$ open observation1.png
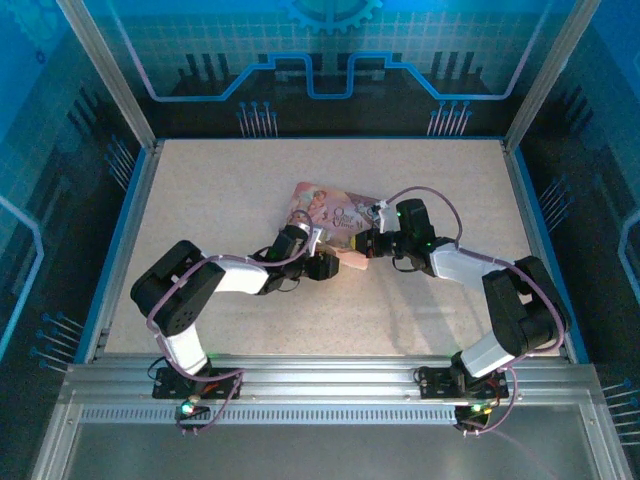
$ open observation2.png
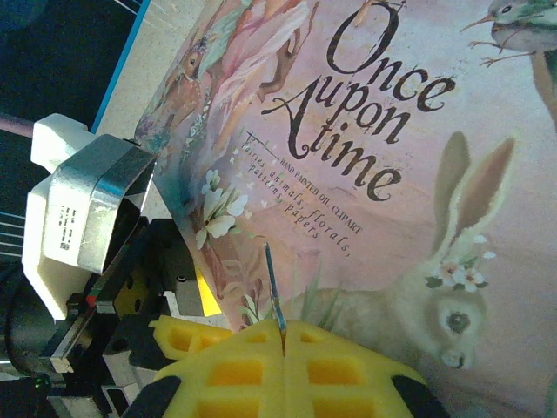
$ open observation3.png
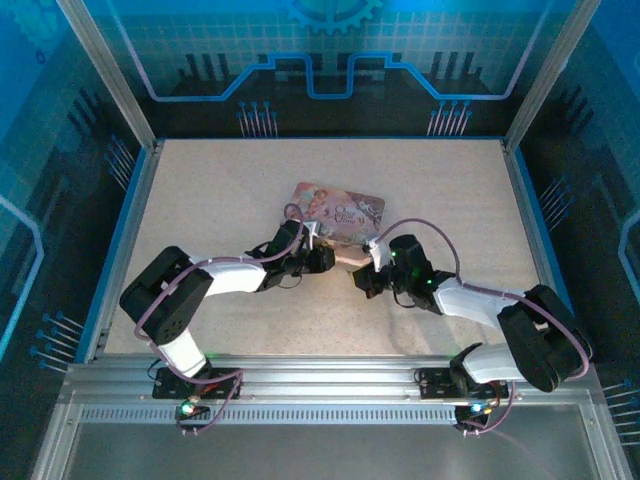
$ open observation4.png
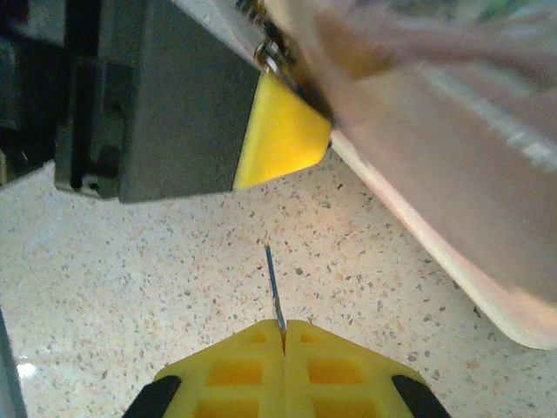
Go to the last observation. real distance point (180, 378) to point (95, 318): 19.6 centimetres
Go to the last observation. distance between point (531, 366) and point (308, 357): 9.7 centimetres
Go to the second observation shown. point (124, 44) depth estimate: 64.2 centimetres
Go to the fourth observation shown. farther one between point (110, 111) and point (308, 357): point (110, 111)
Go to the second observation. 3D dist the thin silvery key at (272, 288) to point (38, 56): 67.2 centimetres
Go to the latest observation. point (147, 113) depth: 9.3 centimetres
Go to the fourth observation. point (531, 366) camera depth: 11.8 centimetres
